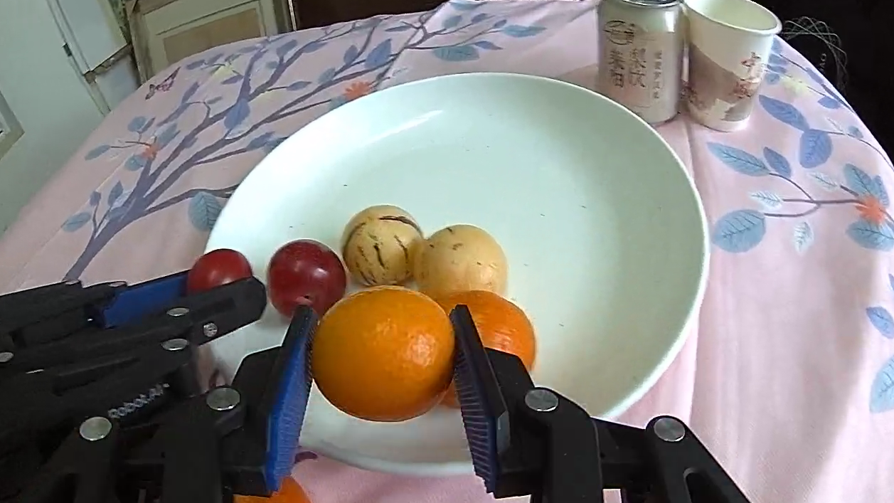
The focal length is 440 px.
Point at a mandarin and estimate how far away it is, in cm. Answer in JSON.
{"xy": [382, 346], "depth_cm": 9.3}
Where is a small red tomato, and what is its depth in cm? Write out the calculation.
Pixel: (304, 272)
Opposite edges: (267, 278), (346, 278)
Size in the image = 346 − 267 = 79 px
Physical size ≈ 3.6 cm
Depth = focal length × physical size / size in the image = 440 × 3.6 / 79 = 20.1 cm
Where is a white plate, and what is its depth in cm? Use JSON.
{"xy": [592, 208], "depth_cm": 21.8}
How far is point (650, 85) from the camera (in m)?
0.241
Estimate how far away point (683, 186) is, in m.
0.178
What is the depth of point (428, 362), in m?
0.094
